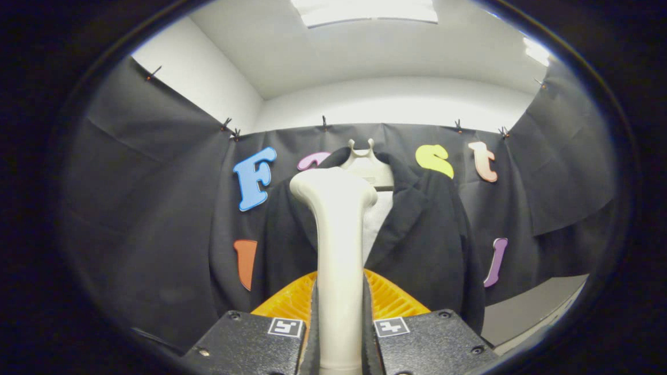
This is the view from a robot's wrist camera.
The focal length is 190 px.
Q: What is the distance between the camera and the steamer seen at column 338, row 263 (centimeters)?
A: 11.3 cm.
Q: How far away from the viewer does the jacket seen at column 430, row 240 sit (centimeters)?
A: Estimated at 27.0 cm.
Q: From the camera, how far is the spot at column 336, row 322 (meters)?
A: The camera is 0.079 m from the spot at column 336, row 322.
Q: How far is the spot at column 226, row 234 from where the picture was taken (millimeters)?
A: Estimated at 712 mm.
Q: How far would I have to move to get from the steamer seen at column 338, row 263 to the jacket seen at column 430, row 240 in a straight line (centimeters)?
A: About 22.8 cm.
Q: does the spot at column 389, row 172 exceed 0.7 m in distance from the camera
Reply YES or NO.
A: NO
